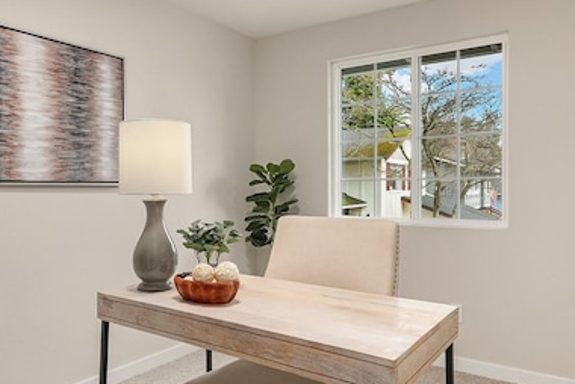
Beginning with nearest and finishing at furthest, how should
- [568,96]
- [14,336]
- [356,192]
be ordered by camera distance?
[14,336]
[568,96]
[356,192]

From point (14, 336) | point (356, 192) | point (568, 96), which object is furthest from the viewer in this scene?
point (356, 192)

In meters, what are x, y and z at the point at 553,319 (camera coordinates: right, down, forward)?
(1.49, 0.73, 2.86)

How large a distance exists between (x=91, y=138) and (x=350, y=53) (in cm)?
185

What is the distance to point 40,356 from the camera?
242cm

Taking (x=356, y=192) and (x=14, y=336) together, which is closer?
(x=14, y=336)

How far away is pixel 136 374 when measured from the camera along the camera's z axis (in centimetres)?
292

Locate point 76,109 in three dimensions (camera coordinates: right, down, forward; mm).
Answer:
(-1105, -426, 2615)

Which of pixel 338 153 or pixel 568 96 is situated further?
pixel 338 153

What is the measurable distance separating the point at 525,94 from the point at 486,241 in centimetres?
86

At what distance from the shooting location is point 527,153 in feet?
9.77

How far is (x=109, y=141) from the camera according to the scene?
2.79 meters

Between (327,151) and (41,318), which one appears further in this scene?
(327,151)

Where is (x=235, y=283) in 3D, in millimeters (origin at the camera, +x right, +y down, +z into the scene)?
(-166, 290, 1554)

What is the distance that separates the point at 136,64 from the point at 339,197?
166 centimetres

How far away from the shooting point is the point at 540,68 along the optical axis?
2.95 meters

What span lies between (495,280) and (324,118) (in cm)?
158

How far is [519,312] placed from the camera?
2.95 meters

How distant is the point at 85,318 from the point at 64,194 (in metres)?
0.69

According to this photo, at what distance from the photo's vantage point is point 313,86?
3740mm

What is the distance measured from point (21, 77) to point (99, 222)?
0.83 meters

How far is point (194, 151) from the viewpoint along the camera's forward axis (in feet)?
11.3

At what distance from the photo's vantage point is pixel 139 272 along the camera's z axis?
174 cm
